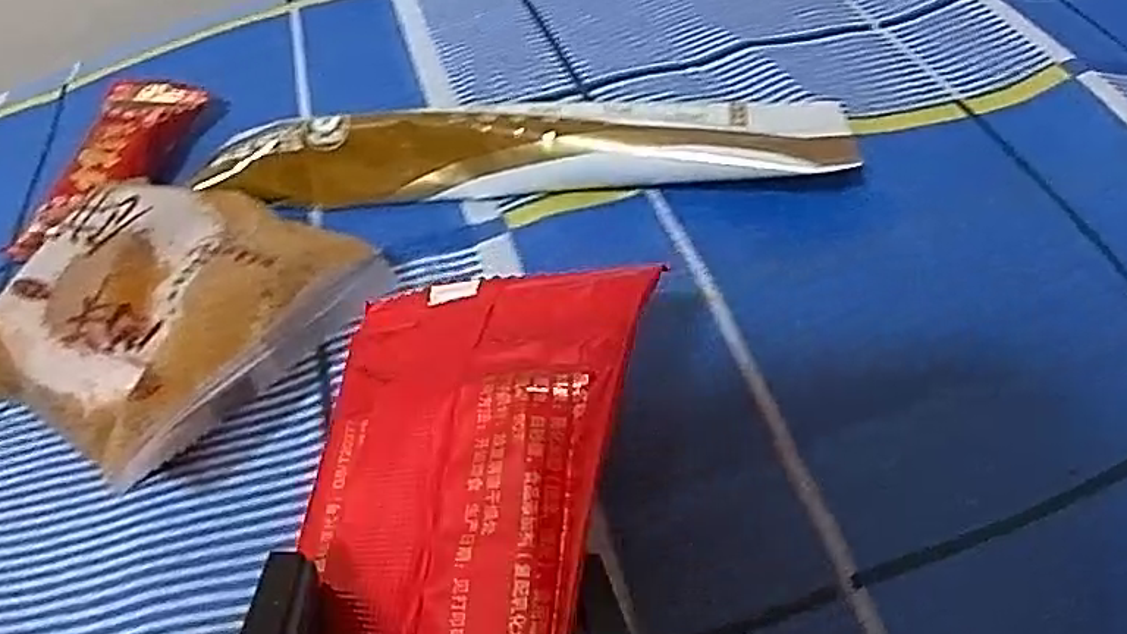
In a pixel editor, which arrow, left or right, would you hold to drag a marker placed on the small red packet located at (113, 153) over to the gold sachet located at (539, 153)?

right

If I tell someone to run a cable straight from the camera to one object, which needs less cable, the red sachet located at (467, 565) or the tan bread packet located at (157, 328)?

the red sachet

Could the gripper sweep through the whole right half of the photo and hit the part of the blue checked cloth located at (1095, 344)?

yes

Would denying that the small red packet located at (113, 153) is to the left of the gold sachet located at (539, 153) be a mistake?

yes

